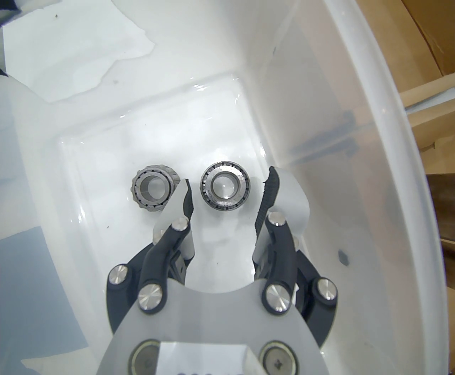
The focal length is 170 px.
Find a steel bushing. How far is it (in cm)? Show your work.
Pixel: (155, 183)
Opposite edges: (140, 206), (165, 165)
Apparent size = sqrt((165 - 140)^2 + (206 - 165)^2) = 48 px
True size ≈ 3.6 cm
Depth = focal length * true size / apparent size = 170 * 3.6 / 48 = 12.8 cm
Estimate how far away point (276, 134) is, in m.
0.12
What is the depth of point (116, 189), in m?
0.14
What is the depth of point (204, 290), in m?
0.14
